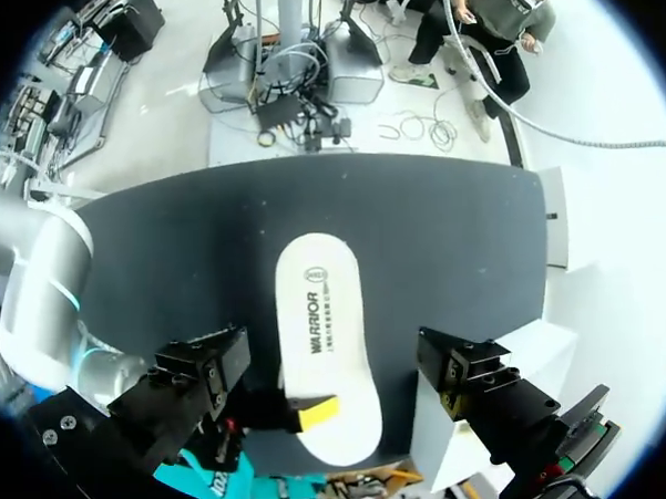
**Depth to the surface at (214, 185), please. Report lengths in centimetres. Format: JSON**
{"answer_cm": 31.3}

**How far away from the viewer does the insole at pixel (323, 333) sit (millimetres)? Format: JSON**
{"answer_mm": 177}

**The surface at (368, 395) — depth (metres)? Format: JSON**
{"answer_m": 0.180}

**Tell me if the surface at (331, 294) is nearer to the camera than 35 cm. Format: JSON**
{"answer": true}

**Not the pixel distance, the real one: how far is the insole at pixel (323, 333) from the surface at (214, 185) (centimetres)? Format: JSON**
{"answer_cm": 27.3}

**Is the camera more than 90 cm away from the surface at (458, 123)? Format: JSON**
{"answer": true}

